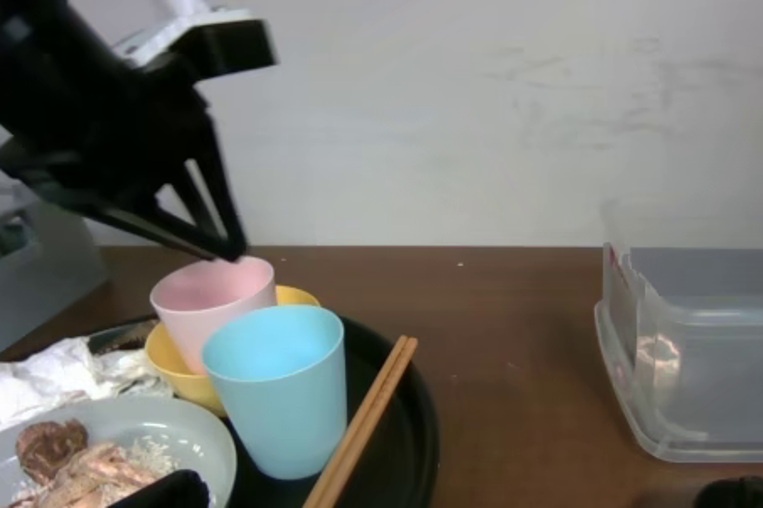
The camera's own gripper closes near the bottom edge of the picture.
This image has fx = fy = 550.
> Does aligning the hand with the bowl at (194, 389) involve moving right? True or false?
false
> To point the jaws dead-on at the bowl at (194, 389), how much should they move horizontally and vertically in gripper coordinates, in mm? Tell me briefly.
Move 177 mm to the left and 127 mm down.
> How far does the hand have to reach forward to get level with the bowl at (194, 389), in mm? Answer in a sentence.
The along-axis distance from the fingertips to the bowl at (194, 389) works out to 224 mm.
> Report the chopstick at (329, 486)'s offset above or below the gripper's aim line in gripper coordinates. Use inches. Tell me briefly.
You'd move 5.7 in down.
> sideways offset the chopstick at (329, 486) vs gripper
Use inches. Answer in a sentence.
Taken left-right from the claw, the chopstick at (329, 486) is located 2.9 in to the left.
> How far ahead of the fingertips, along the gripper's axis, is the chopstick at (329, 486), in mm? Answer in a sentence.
For the fingertips to be even with the chopstick at (329, 486), the arm must advance 156 mm.
